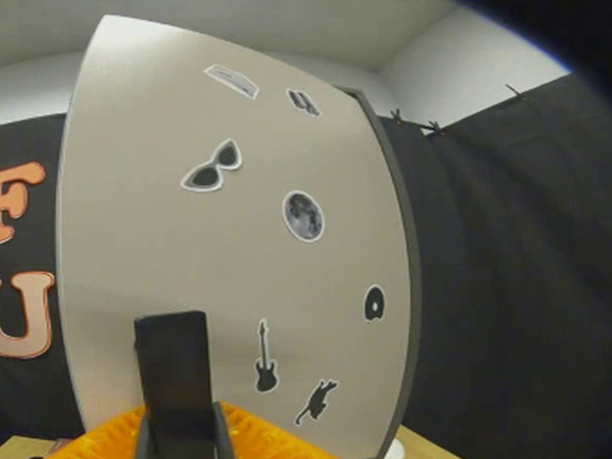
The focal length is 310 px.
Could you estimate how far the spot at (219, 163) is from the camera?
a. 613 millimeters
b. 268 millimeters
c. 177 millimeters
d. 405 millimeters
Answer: c.
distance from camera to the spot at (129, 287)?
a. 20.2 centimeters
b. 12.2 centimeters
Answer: b.
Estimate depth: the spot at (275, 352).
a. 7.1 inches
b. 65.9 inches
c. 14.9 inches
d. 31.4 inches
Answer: a.
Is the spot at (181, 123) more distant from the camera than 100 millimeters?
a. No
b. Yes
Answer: b.
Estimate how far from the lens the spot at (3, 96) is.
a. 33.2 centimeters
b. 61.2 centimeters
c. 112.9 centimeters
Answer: b.
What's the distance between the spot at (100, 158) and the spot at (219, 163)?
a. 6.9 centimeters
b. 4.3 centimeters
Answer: a.
